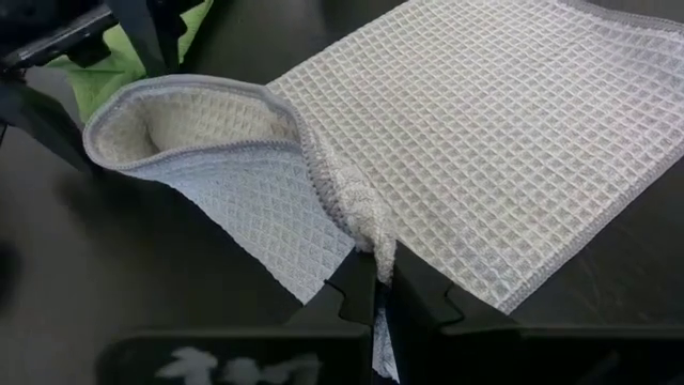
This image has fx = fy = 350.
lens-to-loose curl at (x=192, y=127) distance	17.3 cm
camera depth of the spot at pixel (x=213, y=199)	17.7 cm
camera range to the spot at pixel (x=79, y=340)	17.6 cm
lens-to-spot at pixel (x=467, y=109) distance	21.4 cm
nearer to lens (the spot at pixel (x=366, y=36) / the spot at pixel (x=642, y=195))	the spot at pixel (x=642, y=195)
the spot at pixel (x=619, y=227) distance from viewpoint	16.7 cm
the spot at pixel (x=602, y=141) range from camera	18.8 cm
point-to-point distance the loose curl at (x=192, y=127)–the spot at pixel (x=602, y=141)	21.7 cm
